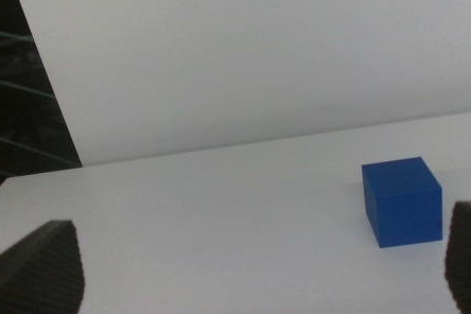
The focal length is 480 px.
Operator: How wide does the hand have to open to take the blue cube located at 402,199? No need to be exact. Don't use digits.
Robot: two inches
Operator: Report the depth value at the blue cube located at 402,199. No need to be exact. Don't use digits.
Robot: fifteen inches
